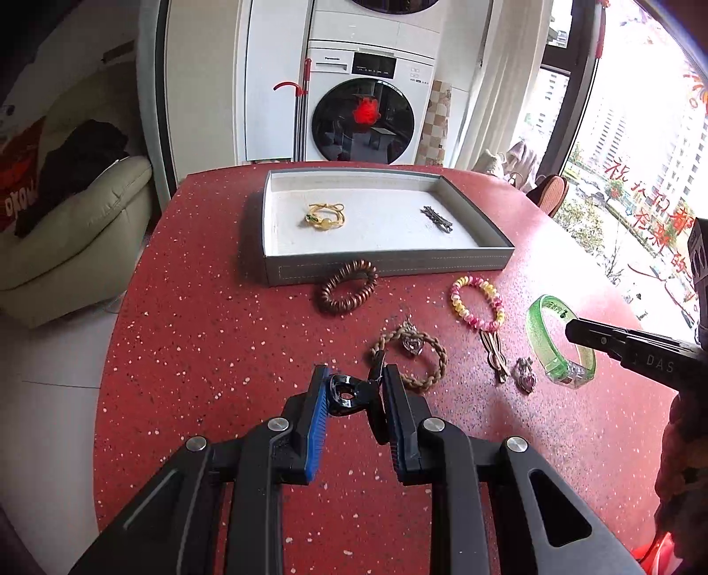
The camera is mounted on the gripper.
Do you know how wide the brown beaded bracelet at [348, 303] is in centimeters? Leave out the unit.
3.7
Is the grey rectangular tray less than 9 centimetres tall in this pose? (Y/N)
Y
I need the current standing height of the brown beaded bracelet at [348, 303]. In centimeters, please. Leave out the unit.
2.9
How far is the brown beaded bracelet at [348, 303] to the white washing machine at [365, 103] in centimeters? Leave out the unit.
119.8
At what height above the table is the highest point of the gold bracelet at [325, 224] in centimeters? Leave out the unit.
1.6
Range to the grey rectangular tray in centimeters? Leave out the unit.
35.3
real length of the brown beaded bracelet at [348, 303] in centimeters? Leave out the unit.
5.9
